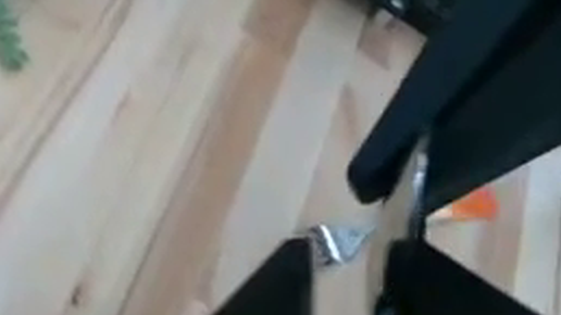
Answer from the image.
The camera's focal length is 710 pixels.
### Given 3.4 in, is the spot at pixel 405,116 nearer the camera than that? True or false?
false

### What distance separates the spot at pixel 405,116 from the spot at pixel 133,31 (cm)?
Approximately 36.6 cm.

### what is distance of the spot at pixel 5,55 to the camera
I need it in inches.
Somewhere near 15.8 in.

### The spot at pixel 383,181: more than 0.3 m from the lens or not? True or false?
false

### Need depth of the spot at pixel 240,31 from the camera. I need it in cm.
The camera is 49.7 cm from the spot at pixel 240,31.

